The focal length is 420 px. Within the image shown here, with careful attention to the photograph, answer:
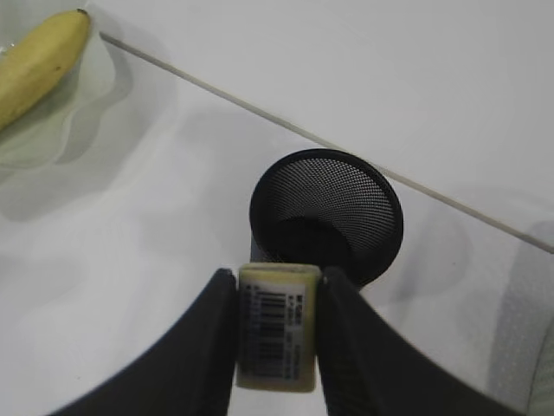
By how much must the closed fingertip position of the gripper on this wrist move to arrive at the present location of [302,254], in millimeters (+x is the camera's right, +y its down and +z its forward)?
(19, 21, 193)

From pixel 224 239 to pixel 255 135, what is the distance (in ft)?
0.324

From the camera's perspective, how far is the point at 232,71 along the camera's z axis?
0.401 meters

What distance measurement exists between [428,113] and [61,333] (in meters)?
0.344

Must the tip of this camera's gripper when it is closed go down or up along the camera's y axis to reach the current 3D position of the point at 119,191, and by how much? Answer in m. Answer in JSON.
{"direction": "up", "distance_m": 0.025}

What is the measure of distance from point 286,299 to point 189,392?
44 mm

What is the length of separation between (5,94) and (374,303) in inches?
12.63

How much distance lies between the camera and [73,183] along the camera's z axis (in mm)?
338

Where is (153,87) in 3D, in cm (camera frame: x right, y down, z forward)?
(-11.3, -9.4, 38.7)

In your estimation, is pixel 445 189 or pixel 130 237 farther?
pixel 445 189

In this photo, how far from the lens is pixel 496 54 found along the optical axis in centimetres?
42.9

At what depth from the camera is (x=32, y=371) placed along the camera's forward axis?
0.275 metres

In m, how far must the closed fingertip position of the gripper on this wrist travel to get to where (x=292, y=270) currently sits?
0.015

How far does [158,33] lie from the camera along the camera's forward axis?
41.7cm

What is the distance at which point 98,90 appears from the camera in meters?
0.338

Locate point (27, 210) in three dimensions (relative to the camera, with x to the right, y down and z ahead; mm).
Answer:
(-191, 15, 325)

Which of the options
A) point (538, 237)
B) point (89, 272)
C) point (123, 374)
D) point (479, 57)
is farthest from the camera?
point (479, 57)

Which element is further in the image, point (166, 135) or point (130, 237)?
point (166, 135)

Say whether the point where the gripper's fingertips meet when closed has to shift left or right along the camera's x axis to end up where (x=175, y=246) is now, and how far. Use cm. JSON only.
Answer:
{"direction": "left", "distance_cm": 7.6}

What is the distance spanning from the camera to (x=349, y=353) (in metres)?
0.078

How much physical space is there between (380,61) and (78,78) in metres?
0.276

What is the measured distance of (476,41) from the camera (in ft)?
1.431

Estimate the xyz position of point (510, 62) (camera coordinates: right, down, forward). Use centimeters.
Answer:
(23.0, -12.7, 42.5)

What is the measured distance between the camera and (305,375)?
4.17 inches

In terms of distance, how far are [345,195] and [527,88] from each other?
257mm

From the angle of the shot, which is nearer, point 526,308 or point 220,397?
point 220,397

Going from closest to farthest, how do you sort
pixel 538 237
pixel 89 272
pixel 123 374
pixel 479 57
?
pixel 123 374
pixel 89 272
pixel 538 237
pixel 479 57
